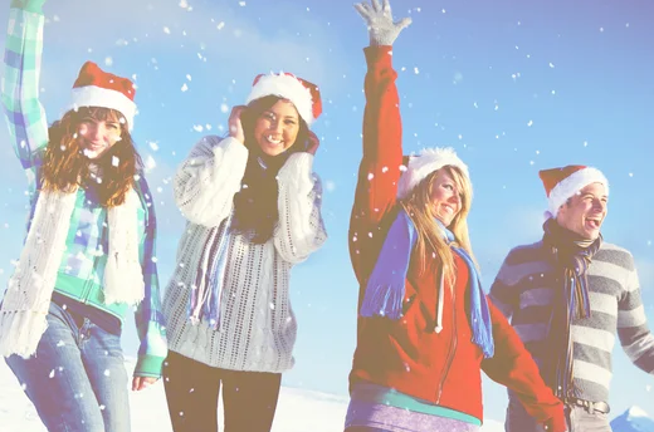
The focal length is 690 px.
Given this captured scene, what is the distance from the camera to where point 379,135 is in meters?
2.41

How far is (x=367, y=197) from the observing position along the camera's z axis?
2365 mm

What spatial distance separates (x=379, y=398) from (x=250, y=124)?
1.21 metres

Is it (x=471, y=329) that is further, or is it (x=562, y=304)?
(x=562, y=304)

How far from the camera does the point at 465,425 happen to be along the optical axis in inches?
86.6

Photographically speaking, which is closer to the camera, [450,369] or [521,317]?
[450,369]

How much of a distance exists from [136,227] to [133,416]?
149 inches

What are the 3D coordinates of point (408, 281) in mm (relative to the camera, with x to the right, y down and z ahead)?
(272, 222, 2313)

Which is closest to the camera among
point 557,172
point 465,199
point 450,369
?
point 450,369

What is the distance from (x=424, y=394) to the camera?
7.07ft

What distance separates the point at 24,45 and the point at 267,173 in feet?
3.19

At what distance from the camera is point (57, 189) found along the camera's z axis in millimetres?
2443

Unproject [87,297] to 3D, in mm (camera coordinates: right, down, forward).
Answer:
(-815, 276, 2346)

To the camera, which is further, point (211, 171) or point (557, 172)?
point (557, 172)

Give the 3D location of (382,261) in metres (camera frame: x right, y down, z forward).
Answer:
(0.19, 0.15, 2.32)

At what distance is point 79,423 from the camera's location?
2104 millimetres

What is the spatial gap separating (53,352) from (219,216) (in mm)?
724

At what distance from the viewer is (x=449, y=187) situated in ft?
8.46

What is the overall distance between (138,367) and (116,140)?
2.85ft

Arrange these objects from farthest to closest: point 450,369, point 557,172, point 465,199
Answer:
point 557,172 → point 465,199 → point 450,369

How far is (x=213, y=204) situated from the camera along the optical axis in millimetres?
2499

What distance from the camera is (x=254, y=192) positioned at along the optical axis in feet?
8.68

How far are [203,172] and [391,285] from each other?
812 millimetres
